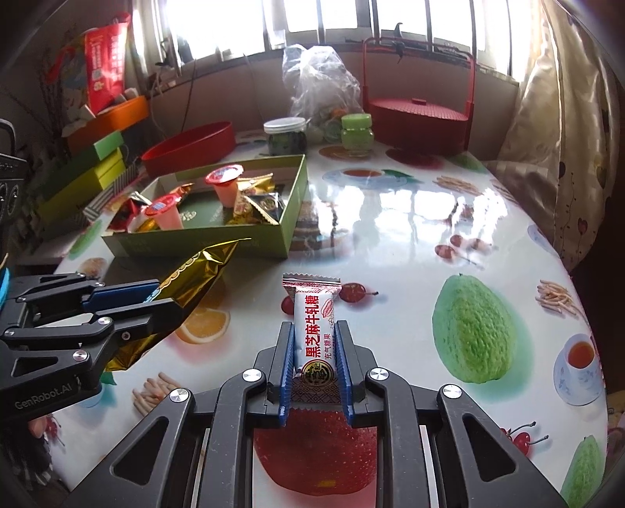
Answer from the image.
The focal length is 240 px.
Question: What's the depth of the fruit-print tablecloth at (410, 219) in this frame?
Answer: 0.229 metres.

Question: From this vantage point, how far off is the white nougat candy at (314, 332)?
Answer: 0.111 metres.

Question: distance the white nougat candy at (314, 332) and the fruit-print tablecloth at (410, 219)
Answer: 0.174 metres.

